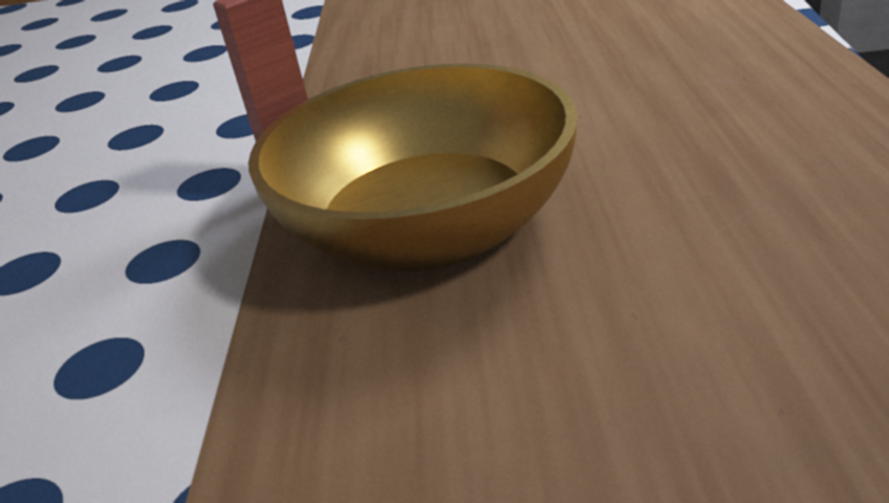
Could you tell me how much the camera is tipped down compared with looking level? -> 34°
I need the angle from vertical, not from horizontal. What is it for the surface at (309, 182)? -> 38°
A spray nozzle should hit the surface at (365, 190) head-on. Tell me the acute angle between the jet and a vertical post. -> 0°
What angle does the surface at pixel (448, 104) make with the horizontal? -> 64°
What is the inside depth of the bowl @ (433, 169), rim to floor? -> 30mm
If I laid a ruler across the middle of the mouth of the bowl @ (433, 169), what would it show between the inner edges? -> 106mm
